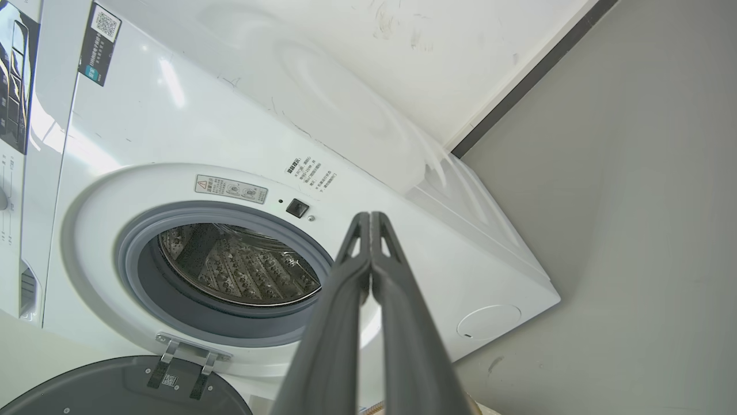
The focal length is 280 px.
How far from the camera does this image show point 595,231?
0.511 metres

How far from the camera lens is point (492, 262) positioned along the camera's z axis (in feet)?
1.345

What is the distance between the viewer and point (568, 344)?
18.15 inches

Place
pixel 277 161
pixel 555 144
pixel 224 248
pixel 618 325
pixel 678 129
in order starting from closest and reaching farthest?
pixel 277 161 → pixel 618 325 → pixel 678 129 → pixel 555 144 → pixel 224 248

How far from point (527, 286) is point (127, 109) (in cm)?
56.9

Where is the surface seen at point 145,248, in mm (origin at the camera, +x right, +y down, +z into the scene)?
(-346, 70, 435)

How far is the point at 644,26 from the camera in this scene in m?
0.608

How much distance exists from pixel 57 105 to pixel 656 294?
776 mm

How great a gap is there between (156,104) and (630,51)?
2.979 ft

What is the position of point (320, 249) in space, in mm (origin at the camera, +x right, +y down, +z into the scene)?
(-66, 65, 407)

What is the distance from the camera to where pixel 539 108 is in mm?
781

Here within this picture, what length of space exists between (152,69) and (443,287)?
441mm

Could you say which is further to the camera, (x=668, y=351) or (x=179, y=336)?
(x=179, y=336)

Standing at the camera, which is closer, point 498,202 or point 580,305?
point 580,305

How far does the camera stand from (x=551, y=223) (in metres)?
0.593

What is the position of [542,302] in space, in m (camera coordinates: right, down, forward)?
(0.301, 0.168, 0.479)

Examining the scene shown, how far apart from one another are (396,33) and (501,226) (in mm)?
574

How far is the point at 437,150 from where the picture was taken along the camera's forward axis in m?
0.745

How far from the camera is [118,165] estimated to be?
0.981 feet

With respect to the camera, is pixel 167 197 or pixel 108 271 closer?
pixel 167 197

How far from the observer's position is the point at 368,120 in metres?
0.495

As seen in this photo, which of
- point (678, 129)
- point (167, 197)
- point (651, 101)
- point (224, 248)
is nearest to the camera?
point (167, 197)
